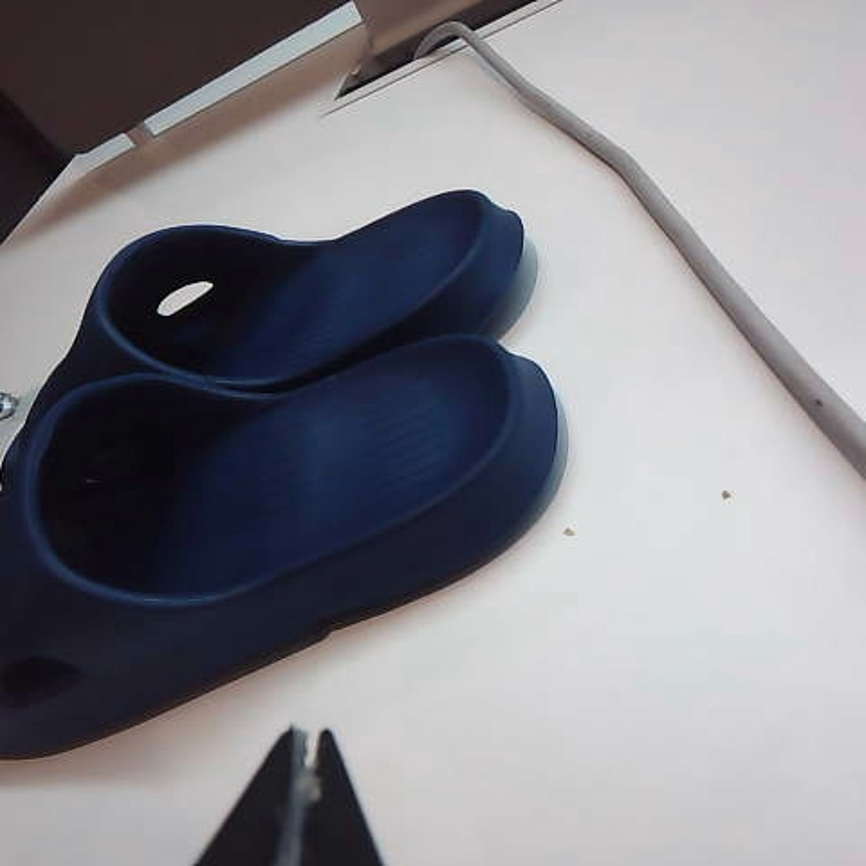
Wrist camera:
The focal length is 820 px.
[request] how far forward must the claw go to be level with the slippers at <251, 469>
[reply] 18.0 cm.
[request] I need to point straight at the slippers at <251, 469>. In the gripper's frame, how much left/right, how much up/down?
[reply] Left 4.3 cm, down 8.4 cm.
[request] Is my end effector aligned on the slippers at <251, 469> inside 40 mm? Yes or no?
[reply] No.
